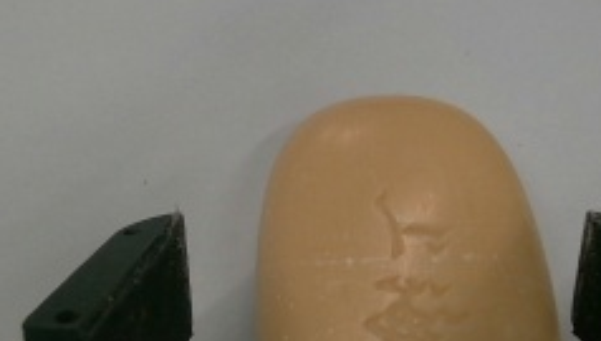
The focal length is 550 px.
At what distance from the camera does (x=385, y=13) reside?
0.531 feet

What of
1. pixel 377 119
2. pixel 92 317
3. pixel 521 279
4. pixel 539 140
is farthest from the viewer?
pixel 539 140

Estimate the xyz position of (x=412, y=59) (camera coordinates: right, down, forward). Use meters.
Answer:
(0.031, -0.031, 0.154)

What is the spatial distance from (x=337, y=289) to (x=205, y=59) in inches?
3.32

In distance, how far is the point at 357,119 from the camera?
120 millimetres

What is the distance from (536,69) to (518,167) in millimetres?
32

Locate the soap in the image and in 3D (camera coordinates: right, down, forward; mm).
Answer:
(407, 314), at (19, 26, 95)

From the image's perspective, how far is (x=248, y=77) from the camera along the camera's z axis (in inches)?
6.02

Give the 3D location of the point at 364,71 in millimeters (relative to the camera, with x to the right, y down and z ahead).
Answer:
(18, -27, 152)

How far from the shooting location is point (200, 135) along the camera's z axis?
14.4 cm

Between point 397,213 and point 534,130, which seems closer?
point 397,213

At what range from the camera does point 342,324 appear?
9.6cm

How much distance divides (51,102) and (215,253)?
2.54 inches

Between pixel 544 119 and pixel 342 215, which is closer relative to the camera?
pixel 342 215

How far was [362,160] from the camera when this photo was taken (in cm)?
11.3

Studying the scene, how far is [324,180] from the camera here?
11.2 cm

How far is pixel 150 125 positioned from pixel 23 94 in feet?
0.121

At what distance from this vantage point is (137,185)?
138 mm
